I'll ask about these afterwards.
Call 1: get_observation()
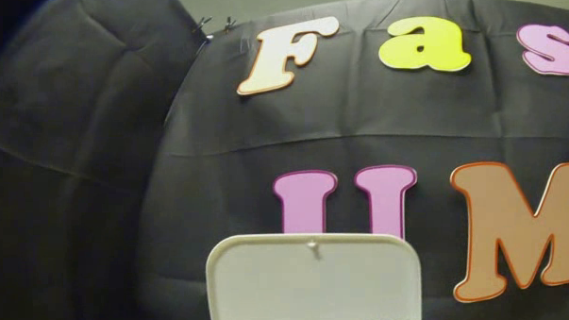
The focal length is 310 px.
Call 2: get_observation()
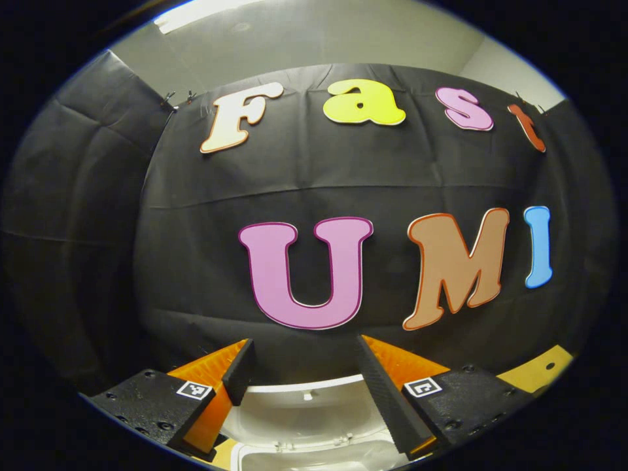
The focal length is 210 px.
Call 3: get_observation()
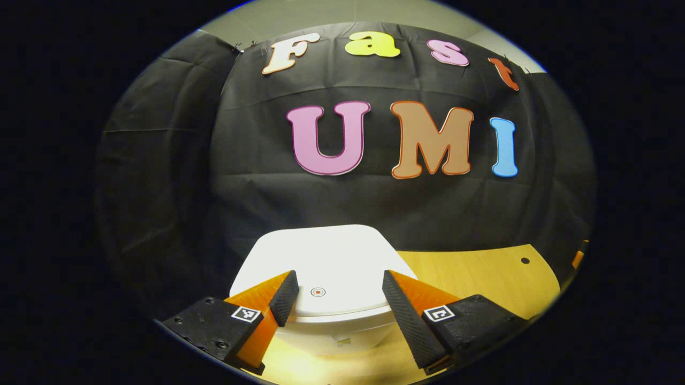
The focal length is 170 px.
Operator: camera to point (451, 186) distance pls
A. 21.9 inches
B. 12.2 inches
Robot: A. 21.9 inches
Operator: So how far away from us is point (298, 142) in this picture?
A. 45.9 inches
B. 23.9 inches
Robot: B. 23.9 inches
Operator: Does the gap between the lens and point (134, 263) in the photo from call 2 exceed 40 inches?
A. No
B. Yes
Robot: A. No
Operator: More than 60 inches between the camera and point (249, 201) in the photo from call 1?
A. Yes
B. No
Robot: B. No
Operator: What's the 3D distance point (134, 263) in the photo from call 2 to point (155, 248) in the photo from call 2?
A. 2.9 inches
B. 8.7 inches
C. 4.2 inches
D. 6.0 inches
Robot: C. 4.2 inches
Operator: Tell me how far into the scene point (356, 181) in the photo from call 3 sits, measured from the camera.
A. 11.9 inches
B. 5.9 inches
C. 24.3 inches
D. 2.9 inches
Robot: C. 24.3 inches
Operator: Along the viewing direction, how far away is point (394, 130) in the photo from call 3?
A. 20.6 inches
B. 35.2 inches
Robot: A. 20.6 inches
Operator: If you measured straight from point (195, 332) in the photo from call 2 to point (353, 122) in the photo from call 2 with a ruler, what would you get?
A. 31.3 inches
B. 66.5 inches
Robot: A. 31.3 inches
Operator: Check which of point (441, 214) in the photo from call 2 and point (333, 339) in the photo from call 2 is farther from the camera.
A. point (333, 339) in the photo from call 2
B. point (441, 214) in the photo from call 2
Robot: A. point (333, 339) in the photo from call 2
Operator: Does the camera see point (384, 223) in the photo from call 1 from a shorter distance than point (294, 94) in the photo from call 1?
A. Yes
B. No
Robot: A. Yes
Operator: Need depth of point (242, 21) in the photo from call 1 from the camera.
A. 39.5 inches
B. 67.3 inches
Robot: A. 39.5 inches
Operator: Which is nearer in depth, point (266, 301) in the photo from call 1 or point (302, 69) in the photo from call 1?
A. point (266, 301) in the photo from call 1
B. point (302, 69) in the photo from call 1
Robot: A. point (266, 301) in the photo from call 1
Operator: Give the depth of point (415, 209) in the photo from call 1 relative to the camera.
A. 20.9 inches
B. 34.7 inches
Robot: A. 20.9 inches
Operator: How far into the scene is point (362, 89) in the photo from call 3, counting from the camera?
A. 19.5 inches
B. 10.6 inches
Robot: A. 19.5 inches
